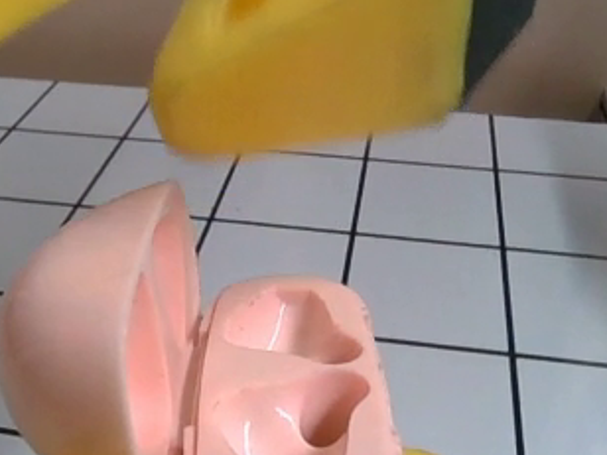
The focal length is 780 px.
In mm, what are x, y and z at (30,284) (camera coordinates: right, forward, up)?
(-25, 70, -5)

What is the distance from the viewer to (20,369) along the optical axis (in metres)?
0.068

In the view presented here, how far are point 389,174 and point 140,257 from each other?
21.07 inches

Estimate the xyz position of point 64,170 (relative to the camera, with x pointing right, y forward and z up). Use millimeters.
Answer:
(-187, 601, 45)

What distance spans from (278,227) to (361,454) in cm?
47.1

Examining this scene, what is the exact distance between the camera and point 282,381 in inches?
3.29

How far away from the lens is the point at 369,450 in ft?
0.240

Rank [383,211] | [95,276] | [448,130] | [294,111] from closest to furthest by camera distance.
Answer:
[95,276]
[294,111]
[383,211]
[448,130]

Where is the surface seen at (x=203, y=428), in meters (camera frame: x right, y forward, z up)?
(-0.009, 0.074, -0.019)

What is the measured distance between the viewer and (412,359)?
441 mm

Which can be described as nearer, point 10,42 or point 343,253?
point 343,253

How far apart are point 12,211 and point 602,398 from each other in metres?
0.404

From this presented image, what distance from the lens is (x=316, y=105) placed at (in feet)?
0.296

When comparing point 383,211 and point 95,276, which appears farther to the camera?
point 383,211

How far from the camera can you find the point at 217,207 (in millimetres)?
560

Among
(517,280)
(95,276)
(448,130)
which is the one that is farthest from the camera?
(448,130)

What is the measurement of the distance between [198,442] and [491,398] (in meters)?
0.370

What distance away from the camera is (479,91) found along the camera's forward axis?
738mm

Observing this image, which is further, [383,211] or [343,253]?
[383,211]

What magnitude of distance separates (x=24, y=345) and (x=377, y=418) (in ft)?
0.113

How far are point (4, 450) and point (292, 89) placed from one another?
35.7cm

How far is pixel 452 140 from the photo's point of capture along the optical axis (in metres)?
0.640

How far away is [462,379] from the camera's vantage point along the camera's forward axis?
0.430 m
